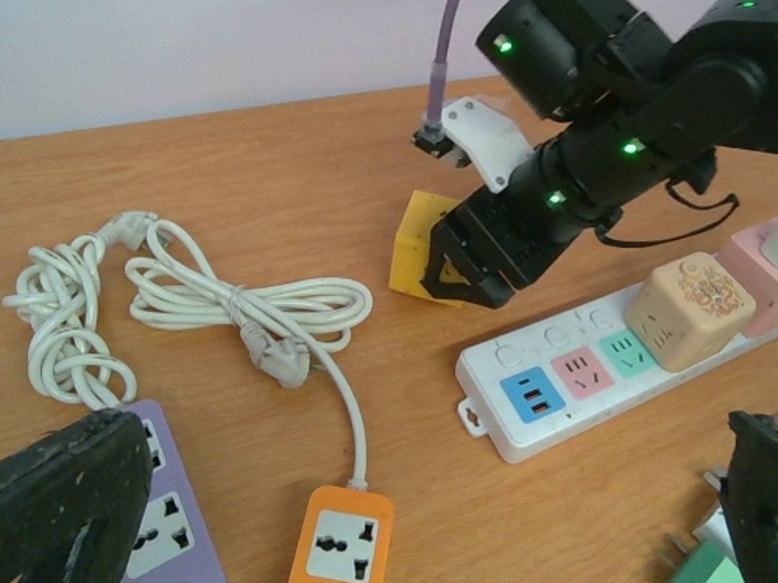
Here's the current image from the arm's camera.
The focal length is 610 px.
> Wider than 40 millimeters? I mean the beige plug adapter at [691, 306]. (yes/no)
yes
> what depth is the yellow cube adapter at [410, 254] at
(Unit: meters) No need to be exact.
about 0.46 meters
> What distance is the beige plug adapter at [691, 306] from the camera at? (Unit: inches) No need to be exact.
about 16 inches
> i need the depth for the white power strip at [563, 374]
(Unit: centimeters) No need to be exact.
about 42 centimeters
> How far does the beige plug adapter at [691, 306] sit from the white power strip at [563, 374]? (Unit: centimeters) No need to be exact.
about 10 centimeters
